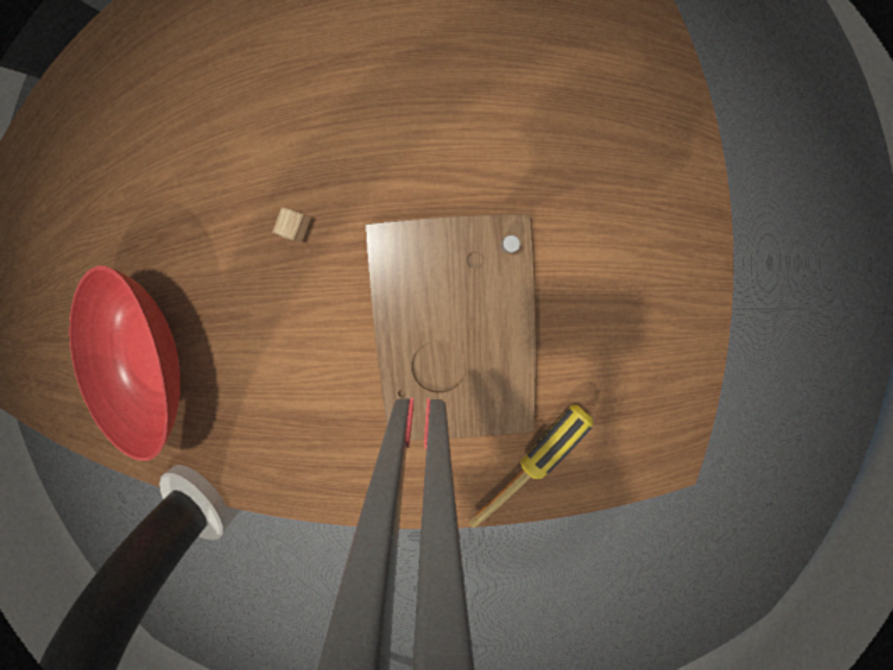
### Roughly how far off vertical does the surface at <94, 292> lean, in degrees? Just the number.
26

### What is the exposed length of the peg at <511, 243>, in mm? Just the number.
12

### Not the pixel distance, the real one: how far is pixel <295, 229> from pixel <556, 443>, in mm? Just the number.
224

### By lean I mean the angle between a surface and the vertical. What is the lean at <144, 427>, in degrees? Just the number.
37

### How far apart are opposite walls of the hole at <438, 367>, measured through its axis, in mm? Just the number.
35

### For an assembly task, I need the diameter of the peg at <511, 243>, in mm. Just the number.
10

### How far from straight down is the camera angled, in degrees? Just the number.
11

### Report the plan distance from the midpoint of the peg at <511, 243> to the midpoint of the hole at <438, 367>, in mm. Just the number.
88

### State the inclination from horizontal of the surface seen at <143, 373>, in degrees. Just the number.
1

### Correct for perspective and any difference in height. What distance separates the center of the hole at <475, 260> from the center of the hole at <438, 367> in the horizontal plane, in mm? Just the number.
71

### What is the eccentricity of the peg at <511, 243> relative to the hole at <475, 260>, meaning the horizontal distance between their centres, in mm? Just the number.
22

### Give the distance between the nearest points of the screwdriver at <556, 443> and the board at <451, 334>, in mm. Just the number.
8

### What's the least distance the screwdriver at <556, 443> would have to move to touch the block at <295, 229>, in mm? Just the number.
215

